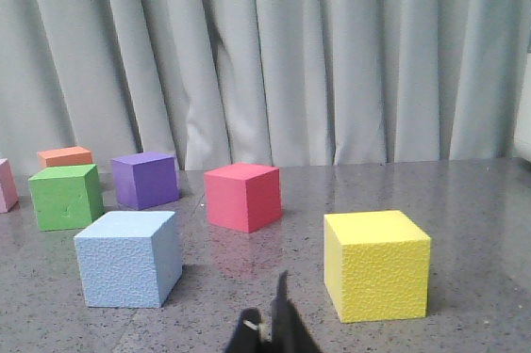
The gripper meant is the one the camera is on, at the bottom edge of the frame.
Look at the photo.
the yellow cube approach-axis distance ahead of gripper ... 7.1 inches.
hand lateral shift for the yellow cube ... Right 2.8 inches.
